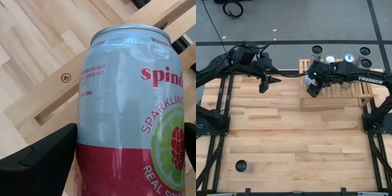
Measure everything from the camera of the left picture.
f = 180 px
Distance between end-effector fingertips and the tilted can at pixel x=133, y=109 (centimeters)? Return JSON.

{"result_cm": 2.9}

